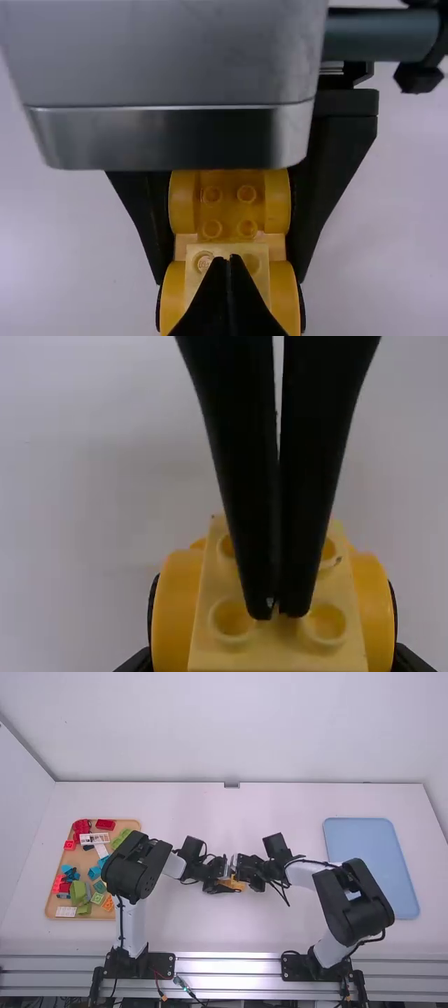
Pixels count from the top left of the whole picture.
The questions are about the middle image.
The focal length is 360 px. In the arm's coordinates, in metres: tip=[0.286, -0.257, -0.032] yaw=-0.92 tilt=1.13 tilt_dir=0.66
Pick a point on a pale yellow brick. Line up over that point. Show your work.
Pale yellow brick: pixel (276, 658)
Going straight down, the gripper lands at: (272, 666)
Error right in the picture ≈ 0.002 m
Error up in the picture ≈ -0.010 m, ignoring height (the point only appears above the landing spot because of the viewpoint)
Picture right, in the arm's axes = (cos(yaw), sin(yaw)) = (cos(-0.92), sin(-0.92)) = (0.606, -0.796)
Picture up, in the arm's axes = (-sin(yaw), cos(yaw)) = (0.796, 0.606)
Move = error right × picture right + error up × picture up = 0.002 × (0.606, -0.796) + (-0.010) × (0.796, 0.606) = (-0.007, -0.008) m
Goal = tip + move = (0.286, -0.257) + (-0.007, -0.008) = (0.279, -0.265) m
Distance to move = √((-0.007)² + (-0.008)²) = 0.011 m
Lined up already (within 0.02 m)? 0.011 < 0.02, so yes
